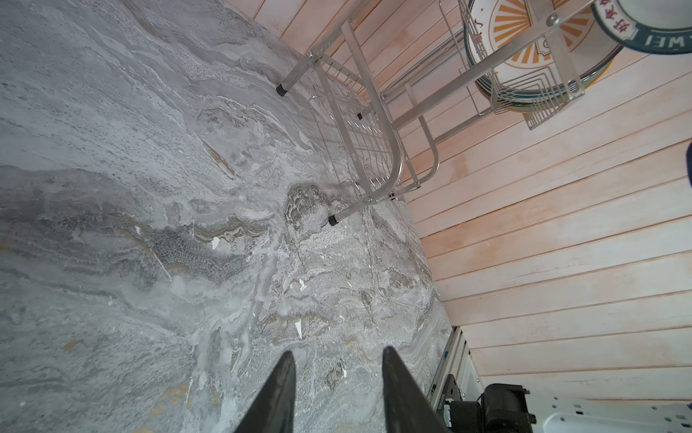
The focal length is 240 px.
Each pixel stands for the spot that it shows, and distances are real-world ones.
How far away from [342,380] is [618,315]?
71.6cm

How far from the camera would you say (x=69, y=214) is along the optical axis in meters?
0.169

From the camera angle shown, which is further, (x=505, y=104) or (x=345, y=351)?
(x=505, y=104)

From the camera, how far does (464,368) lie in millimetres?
658

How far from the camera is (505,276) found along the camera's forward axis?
693mm

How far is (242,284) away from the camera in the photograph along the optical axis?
25.0 cm

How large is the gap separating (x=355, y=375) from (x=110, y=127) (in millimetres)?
370

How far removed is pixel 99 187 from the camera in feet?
0.613

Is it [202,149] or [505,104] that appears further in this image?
[505,104]

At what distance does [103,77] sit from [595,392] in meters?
1.082

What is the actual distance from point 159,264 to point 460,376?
0.702 meters

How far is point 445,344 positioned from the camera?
0.618 metres

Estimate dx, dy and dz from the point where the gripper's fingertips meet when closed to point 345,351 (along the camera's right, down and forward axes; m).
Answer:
(0.009, 0.113, 0.238)

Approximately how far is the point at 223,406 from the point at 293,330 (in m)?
0.094

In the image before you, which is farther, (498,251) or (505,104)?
(498,251)

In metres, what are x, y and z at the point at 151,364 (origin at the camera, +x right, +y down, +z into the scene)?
(-0.137, 0.096, 0.176)

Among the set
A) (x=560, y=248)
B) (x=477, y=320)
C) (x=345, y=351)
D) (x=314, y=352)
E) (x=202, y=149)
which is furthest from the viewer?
(x=477, y=320)

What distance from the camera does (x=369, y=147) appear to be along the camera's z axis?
0.660 meters

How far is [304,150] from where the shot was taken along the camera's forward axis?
1.370 ft

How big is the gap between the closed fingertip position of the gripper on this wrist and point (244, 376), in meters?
0.174

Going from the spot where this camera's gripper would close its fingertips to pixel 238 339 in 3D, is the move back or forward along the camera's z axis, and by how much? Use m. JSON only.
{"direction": "forward", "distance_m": 0.135}

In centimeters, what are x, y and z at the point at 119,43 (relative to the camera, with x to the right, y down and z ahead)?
(-21.3, -16.4, 23.5)

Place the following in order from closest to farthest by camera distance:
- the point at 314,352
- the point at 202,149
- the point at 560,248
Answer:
the point at 202,149
the point at 314,352
the point at 560,248

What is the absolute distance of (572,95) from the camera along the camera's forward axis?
24.2cm

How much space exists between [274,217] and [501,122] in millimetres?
687

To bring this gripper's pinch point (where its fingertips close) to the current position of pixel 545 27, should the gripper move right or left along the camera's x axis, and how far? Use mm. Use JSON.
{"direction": "right", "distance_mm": 199}

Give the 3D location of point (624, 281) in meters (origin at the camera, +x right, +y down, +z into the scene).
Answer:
(0.671, 0.127, 0.569)
